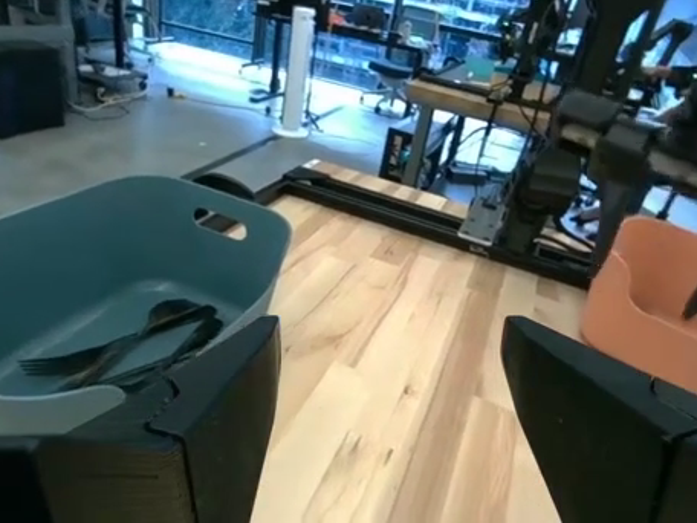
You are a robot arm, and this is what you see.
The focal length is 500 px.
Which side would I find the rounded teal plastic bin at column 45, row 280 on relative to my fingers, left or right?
left
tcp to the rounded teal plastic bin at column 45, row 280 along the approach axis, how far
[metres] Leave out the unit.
0.276
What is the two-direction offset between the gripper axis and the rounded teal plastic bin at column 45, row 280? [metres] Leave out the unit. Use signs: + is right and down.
[-0.261, 0.105]
